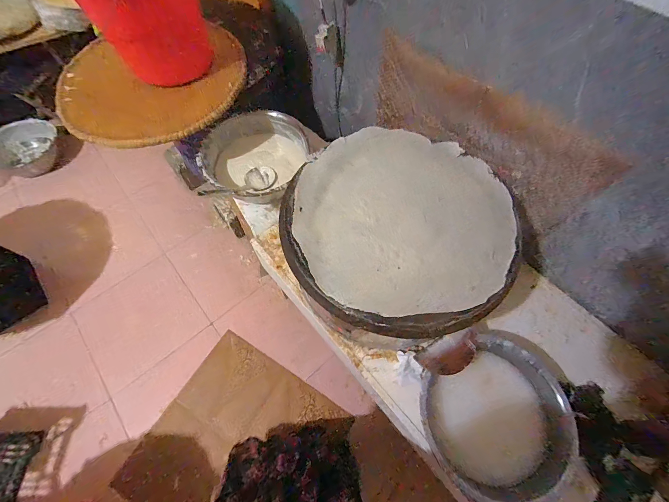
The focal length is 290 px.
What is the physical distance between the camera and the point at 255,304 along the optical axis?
1.522 metres

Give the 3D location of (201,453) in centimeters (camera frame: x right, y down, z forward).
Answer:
(-54.4, 82.8, 118.5)

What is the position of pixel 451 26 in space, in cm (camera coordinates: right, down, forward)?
(28.2, -54.2, 69.7)

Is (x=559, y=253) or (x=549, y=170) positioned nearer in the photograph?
(x=549, y=170)

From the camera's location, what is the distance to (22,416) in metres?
1.235

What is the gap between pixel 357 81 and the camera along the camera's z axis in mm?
1049

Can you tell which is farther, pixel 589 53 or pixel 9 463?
pixel 9 463

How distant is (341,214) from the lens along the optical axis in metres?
0.660

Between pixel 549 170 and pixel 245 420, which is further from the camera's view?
pixel 245 420

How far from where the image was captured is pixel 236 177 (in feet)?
3.445

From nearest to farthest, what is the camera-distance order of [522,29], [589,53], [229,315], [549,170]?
[589,53] → [522,29] → [549,170] → [229,315]

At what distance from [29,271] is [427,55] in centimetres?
202.2

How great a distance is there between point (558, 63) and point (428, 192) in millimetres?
324

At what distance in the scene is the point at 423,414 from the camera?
0.655m

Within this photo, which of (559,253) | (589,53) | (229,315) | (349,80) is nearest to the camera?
(589,53)

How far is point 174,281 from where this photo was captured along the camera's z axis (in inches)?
61.43

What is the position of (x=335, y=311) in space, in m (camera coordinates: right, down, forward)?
(0.003, 0.122, 0.591)

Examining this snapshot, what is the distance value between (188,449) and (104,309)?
0.848 metres

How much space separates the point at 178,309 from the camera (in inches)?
59.84

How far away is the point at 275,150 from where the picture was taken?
1.093 metres

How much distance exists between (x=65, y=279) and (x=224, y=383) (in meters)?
1.078

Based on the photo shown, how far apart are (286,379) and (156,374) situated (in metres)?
0.654

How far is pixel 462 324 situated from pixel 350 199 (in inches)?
14.14
